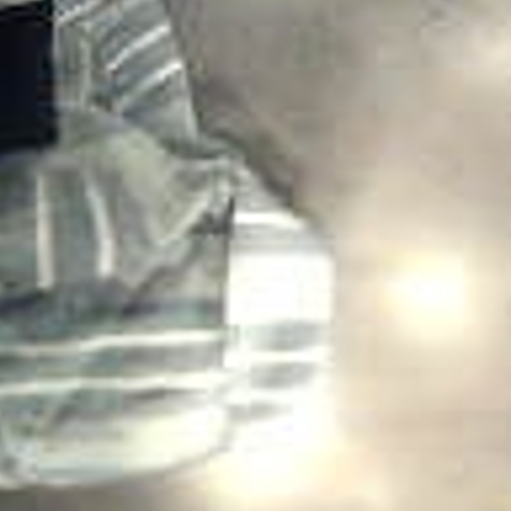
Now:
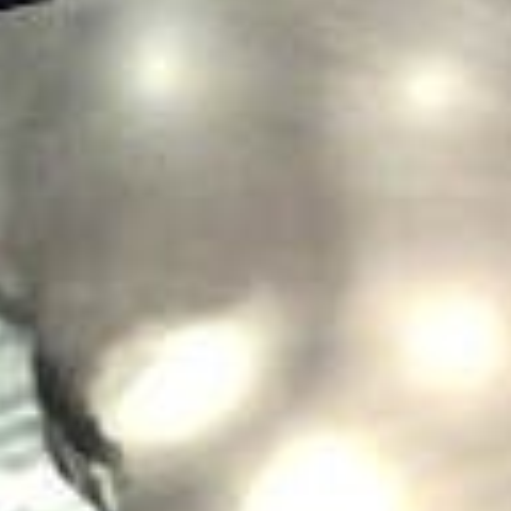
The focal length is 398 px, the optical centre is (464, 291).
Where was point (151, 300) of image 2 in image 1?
[420, 204]
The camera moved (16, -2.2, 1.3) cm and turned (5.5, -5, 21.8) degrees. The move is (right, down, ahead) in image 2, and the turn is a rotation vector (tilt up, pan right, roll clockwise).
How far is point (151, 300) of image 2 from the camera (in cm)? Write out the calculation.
Same point in image 1: (420, 204)
Lens distortion: too large to triangulate
Depth by eye: about 18.9 cm
